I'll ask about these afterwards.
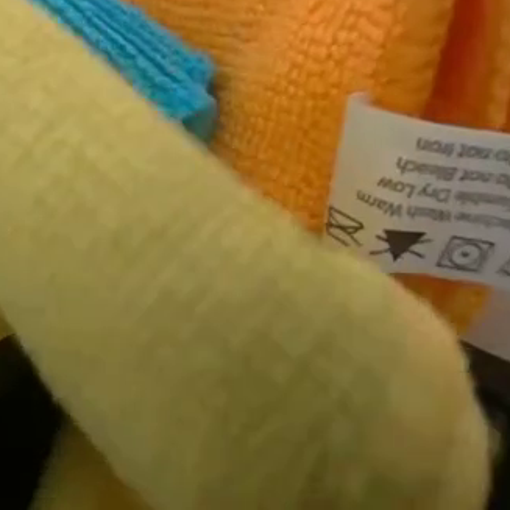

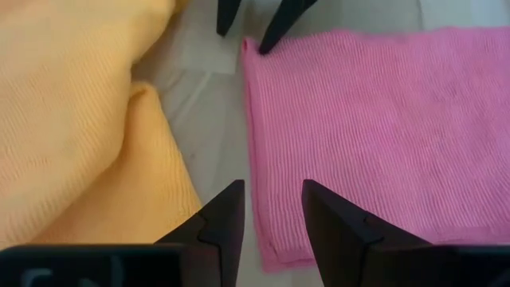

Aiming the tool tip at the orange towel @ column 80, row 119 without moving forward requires 95 mm left and 23 mm up.
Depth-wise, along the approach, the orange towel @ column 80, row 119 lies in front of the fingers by 26 mm.
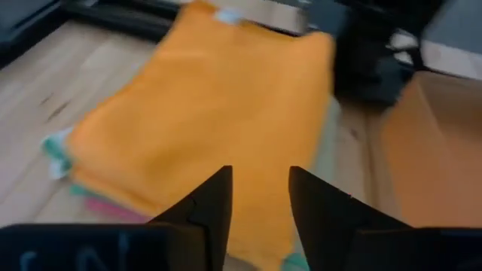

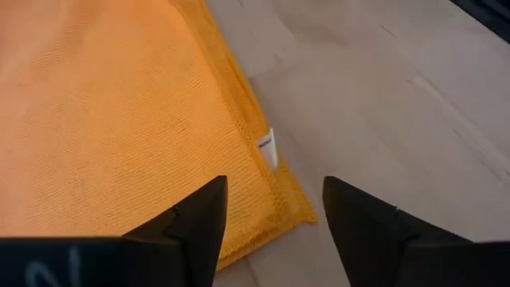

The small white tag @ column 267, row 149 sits 38 mm from the gripper's fingertips.
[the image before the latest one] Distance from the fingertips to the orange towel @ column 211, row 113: 93 mm.
